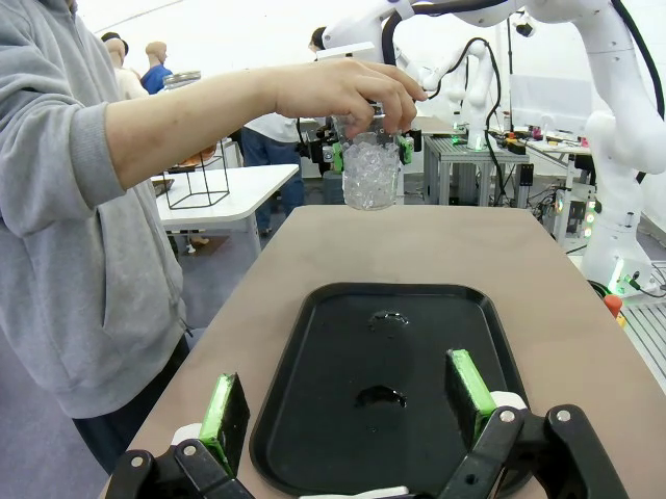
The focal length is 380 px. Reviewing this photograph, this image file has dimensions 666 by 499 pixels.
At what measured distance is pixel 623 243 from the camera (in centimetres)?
63.9

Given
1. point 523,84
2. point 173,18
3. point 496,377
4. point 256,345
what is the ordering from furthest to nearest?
point 173,18, point 523,84, point 256,345, point 496,377

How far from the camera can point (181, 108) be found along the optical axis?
0.293 m

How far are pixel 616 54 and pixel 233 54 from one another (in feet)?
13.120

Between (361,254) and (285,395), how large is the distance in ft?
1.154

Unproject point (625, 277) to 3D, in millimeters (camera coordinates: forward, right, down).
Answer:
(651, 641, 46)

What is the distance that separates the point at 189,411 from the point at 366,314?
266 millimetres

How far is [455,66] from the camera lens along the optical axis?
2.064 m

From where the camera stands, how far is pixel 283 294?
57.4 cm

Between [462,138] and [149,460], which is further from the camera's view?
[462,138]

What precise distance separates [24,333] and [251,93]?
1.291 ft

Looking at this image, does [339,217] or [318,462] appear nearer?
[318,462]

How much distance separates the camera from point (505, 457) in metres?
0.079

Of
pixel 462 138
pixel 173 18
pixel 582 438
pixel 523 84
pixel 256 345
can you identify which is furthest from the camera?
pixel 173 18

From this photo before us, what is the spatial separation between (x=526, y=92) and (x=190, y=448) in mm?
2636

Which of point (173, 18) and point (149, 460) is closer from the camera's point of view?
point (149, 460)

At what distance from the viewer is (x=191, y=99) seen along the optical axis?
296 mm

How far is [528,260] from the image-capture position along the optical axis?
62.1cm

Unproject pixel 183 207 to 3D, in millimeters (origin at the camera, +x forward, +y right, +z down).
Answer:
(1016, -431, -139)

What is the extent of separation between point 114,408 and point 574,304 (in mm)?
687

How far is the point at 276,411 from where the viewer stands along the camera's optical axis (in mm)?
363

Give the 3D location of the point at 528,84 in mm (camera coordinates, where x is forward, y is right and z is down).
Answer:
(2055, 1267, -1119)

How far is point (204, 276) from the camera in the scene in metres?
2.526
